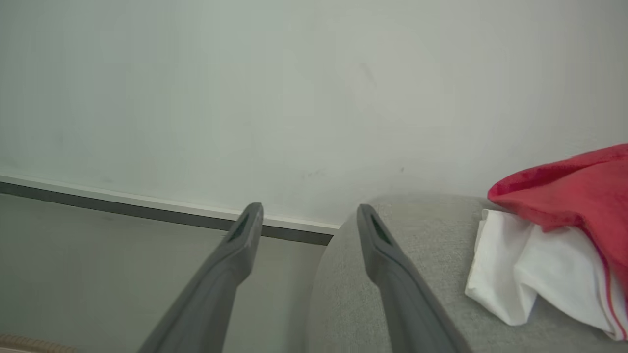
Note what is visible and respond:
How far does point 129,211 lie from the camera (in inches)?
23.52

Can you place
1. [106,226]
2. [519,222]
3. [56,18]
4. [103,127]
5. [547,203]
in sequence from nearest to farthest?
[547,203]
[519,222]
[56,18]
[103,127]
[106,226]

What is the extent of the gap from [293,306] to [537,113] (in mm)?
597

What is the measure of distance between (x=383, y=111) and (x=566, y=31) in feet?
1.028

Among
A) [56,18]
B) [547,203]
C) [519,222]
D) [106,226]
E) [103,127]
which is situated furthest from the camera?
[106,226]

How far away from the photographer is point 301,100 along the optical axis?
44.3cm

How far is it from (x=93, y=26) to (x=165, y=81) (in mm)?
138

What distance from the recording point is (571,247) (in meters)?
0.149

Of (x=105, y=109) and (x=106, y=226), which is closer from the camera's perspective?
(x=105, y=109)

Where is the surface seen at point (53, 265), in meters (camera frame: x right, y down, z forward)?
(-0.523, 0.143, 0.458)

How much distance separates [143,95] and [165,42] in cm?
11.0

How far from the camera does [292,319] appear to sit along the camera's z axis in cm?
46.4

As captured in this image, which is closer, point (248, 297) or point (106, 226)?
point (248, 297)

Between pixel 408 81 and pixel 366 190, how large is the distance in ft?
0.759

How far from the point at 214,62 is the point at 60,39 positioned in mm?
282

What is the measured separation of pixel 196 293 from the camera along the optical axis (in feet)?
0.220

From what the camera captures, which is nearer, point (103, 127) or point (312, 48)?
point (312, 48)

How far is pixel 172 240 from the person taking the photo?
22.35 inches

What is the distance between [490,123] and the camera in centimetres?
45.0

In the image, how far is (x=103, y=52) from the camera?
407mm

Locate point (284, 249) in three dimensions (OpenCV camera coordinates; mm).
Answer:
(-73, 137, 607)

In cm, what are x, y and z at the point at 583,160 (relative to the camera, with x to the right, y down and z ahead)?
(24.4, -3.2, 20.5)

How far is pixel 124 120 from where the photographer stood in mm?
475
